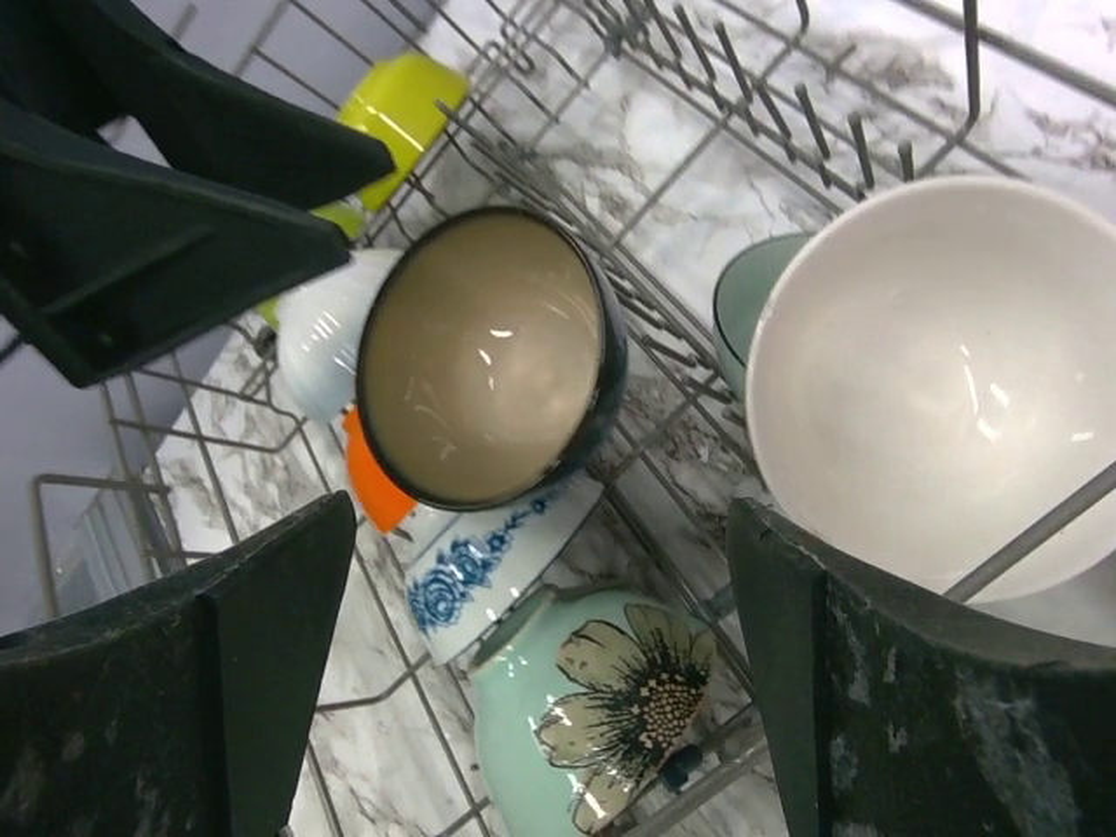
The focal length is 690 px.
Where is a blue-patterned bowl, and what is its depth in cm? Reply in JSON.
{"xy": [482, 558], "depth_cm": 28.7}
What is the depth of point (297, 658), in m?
0.118
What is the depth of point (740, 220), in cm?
40.3
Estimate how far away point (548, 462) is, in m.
0.248
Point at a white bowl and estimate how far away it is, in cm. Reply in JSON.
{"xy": [932, 400], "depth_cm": 20.1}
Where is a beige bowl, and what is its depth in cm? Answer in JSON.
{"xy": [494, 349], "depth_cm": 29.2}
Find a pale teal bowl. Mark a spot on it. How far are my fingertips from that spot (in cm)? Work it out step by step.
Where the fingertips would meet: pixel (536, 513), depth ≈ 14.9 cm
Pale teal bowl: pixel (590, 679), depth ≈ 25.1 cm
Forward = object depth - fingertip depth = 25.1 - 14.9 = 10.2 cm
Right of the fingertips ≈ 1.6 cm
Down from the fingertips ≈ 7.4 cm
Total distance = sqrt(forward^2 + right^2 + down^2) = sqrt(10.2^2 + 1.6^2 + 7.4^2) = 12.7 cm
